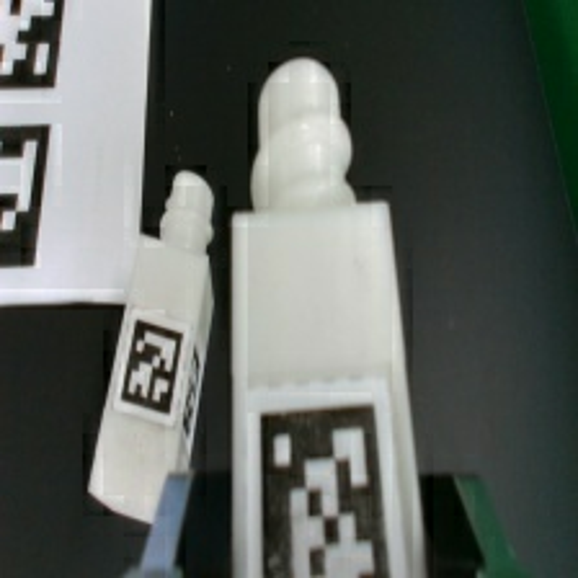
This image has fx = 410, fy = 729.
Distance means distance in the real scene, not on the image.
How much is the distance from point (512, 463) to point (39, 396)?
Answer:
I'd say 227 millimeters.
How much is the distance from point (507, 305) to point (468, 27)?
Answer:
I'd say 114 millimeters.
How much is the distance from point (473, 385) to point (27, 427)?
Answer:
I'd say 215 millimeters.
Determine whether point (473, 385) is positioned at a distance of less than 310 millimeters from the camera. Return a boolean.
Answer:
True
